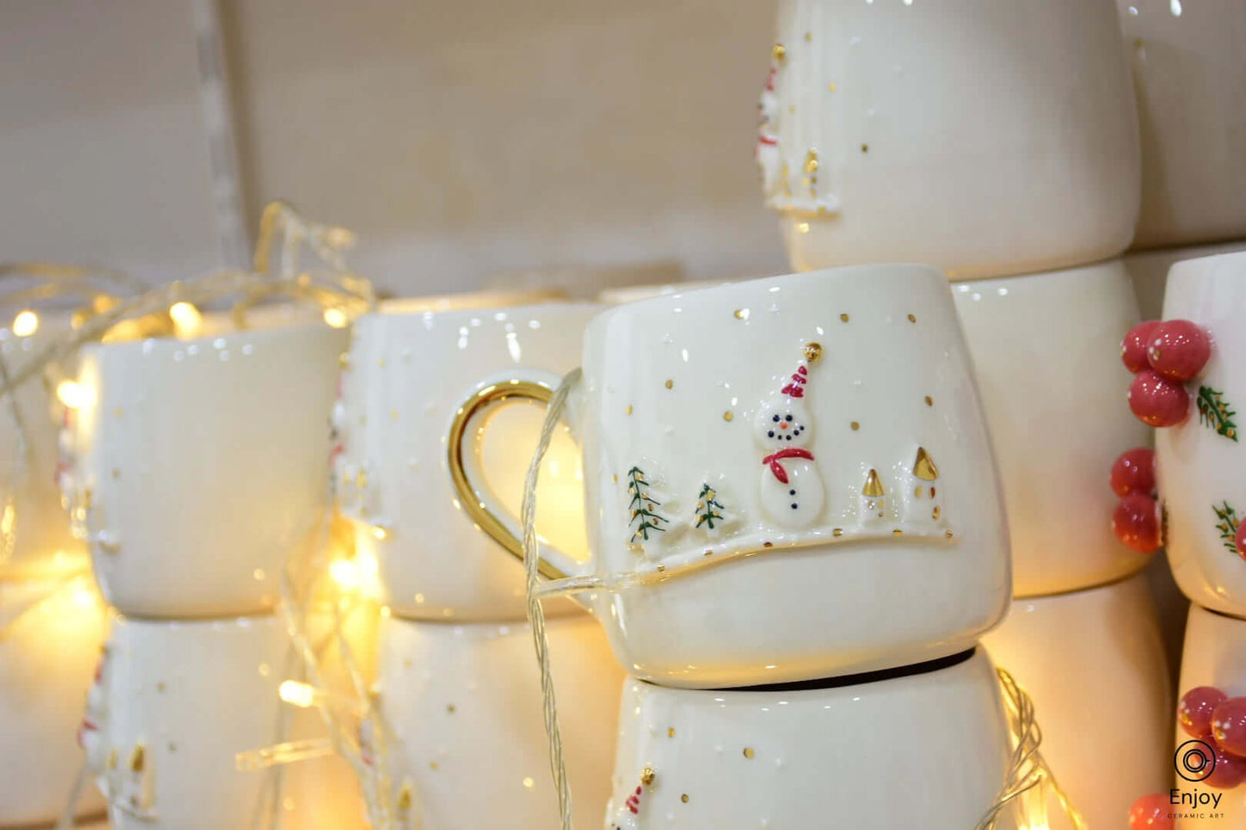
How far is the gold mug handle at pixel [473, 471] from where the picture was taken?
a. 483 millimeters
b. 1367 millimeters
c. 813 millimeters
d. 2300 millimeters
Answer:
a. 483 millimeters
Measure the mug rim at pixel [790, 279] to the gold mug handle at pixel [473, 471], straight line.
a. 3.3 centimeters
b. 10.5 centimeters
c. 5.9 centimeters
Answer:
b. 10.5 centimeters
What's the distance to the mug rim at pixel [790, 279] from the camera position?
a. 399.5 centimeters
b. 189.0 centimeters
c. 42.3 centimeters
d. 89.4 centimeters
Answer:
c. 42.3 centimeters
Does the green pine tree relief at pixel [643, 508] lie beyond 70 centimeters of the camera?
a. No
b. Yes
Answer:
a. No
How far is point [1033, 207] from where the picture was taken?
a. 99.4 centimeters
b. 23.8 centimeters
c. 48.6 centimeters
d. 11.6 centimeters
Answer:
c. 48.6 centimeters
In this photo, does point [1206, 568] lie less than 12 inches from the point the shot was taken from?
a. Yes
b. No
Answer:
b. No
